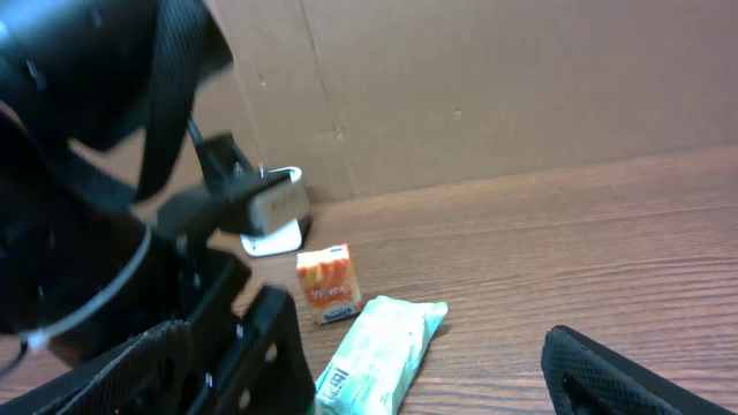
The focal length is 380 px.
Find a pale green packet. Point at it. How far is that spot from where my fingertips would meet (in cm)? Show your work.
Where the fingertips would meet: pixel (364, 343), depth ≈ 9.5 cm
Pale green packet: pixel (362, 384), depth ≈ 28.3 cm
Ahead = object depth − fingertip depth = 28.3 − 9.5 = 18.8 cm
Right of the fingertips ≈ -0.2 cm
Down from the fingertips ≈ 10.1 cm
Total distance = √(ahead² + right² + down²) = √(18.8² + (-0.2)² + 10.1²) = 21.3 cm
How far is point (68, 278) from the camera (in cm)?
12.9
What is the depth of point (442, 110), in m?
0.571
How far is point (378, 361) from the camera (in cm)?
29.6
